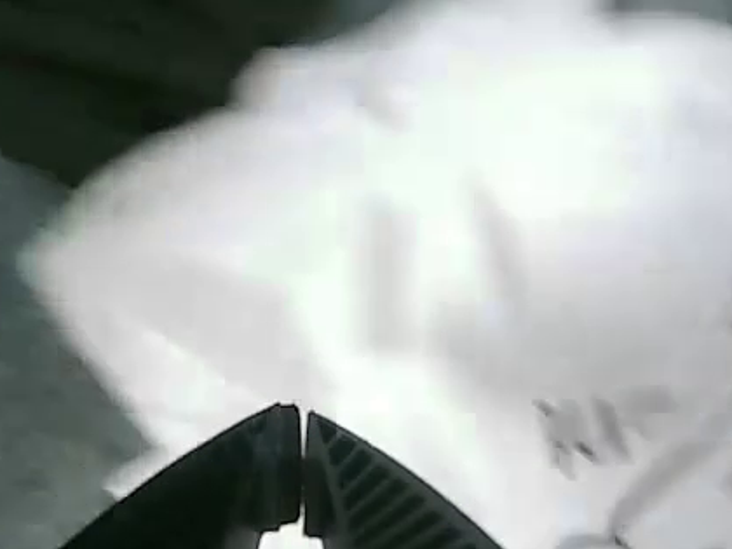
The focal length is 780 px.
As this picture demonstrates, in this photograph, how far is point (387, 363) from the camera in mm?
193

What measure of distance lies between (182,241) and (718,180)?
4.74 inches

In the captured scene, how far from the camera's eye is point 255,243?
7.16 inches

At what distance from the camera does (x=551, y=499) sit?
202 mm

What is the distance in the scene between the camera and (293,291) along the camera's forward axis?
18.6 cm

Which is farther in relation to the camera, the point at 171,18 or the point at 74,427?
the point at 74,427

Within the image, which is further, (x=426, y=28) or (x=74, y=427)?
(x=74, y=427)

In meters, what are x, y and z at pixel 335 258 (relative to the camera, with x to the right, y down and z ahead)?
(-0.007, -0.004, 0.183)

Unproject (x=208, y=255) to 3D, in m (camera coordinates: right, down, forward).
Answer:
(-0.037, -0.004, 0.183)

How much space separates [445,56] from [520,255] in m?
0.047

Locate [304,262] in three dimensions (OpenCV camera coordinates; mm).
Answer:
(-14, -3, 183)

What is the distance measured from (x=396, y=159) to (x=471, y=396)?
62mm

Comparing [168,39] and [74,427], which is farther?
[74,427]

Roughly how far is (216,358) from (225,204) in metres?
0.040

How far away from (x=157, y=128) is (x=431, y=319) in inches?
3.00

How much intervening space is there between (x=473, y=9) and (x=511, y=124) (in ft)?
0.083

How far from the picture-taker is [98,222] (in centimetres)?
18.3

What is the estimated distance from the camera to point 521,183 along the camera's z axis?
175 millimetres

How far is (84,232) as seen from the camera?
0.185m

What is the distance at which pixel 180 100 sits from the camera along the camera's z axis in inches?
6.65

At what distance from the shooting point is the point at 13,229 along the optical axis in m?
0.186
